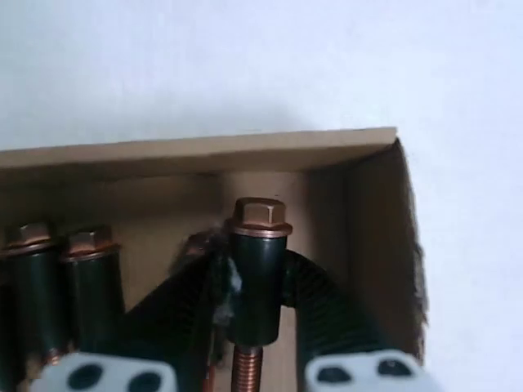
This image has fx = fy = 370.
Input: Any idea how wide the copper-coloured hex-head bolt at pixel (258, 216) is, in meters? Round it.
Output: 0.02 meters
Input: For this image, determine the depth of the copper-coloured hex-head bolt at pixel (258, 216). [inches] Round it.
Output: 5 inches
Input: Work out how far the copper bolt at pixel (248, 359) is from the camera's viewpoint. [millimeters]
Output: 125 millimeters
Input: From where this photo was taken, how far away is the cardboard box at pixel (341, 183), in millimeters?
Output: 158 millimeters
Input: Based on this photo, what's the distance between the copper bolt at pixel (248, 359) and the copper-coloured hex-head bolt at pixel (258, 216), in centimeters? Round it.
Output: 5 centimeters
